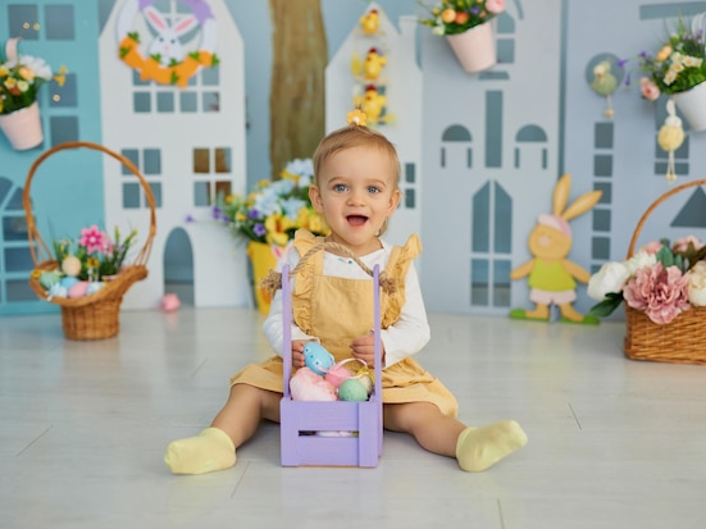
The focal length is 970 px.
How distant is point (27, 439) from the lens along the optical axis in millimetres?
2326

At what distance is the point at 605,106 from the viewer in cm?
356

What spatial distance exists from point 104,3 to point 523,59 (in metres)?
1.65

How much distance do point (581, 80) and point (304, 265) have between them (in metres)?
1.70

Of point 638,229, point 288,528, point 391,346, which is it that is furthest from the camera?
point 638,229

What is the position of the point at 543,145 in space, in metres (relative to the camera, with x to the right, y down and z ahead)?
(0.72, -0.45, 3.64)

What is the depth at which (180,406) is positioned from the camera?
2596 millimetres

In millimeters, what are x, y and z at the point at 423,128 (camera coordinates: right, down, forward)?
(270, -521, 3734)

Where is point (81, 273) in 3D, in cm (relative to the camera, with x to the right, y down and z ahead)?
(-94, 3, 339)

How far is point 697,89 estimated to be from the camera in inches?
130

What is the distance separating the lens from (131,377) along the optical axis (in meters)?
2.91

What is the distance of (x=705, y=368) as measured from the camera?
116 inches

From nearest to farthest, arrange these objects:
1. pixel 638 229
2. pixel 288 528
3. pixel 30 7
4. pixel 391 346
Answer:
pixel 288 528
pixel 391 346
pixel 638 229
pixel 30 7

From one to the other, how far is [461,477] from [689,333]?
4.12 ft

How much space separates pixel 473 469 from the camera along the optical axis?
2.07 m

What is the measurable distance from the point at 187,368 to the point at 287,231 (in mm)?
828

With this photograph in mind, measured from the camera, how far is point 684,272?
309 cm

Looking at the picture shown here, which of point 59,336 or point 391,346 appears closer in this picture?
point 391,346

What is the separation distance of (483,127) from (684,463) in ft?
6.07

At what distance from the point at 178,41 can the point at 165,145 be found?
41 centimetres

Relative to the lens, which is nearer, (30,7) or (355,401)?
(355,401)

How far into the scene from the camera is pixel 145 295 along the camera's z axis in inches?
155

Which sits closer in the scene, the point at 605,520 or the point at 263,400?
the point at 605,520
